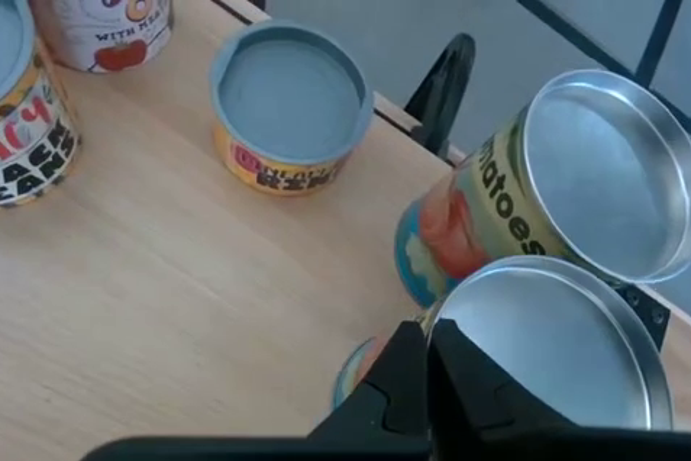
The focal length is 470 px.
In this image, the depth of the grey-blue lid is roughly 19.1 centimeters.
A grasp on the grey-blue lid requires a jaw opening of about 6.3 centimeters.
